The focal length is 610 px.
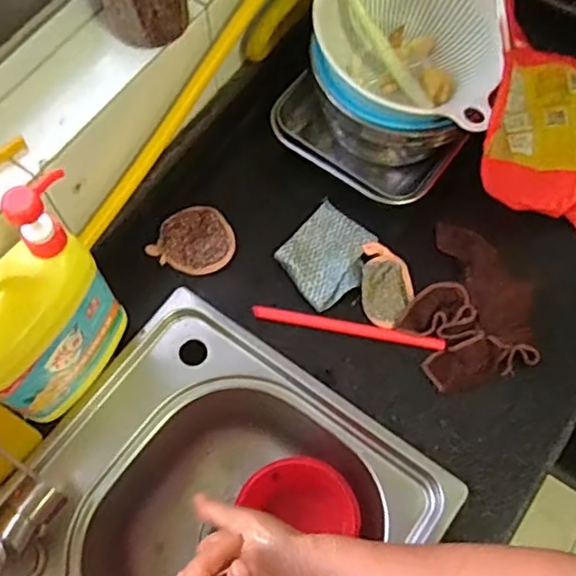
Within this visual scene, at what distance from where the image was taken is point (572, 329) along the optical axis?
2.330 feet

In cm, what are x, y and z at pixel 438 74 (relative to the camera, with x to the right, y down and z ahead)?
(16.9, -23.5, 70.8)

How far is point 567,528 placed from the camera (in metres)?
1.251

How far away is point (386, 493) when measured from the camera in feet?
2.092

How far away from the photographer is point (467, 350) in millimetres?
657

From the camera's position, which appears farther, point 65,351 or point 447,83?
point 447,83

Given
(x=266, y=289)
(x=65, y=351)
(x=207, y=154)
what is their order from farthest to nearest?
1. (x=207, y=154)
2. (x=266, y=289)
3. (x=65, y=351)

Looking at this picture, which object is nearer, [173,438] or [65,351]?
[65,351]

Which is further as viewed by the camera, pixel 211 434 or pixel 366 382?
pixel 211 434

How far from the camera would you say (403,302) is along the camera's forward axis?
2.250ft

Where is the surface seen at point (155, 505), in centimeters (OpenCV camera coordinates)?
(-16.4, 27.1, 73.1)

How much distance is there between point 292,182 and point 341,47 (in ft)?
0.589

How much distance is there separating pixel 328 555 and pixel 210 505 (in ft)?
0.393

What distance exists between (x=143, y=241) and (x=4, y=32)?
24.5 cm

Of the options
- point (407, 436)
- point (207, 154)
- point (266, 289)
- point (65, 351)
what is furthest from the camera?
point (207, 154)

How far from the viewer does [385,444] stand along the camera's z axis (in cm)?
63.1

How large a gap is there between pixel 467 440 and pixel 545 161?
33.1cm

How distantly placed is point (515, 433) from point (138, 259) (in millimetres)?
457

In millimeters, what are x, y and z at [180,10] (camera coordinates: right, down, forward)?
(-102, -262, 611)

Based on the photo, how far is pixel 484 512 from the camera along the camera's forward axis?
604mm

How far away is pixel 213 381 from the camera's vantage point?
0.667 metres

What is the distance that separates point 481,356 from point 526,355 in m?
0.048

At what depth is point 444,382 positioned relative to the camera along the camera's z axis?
653 mm
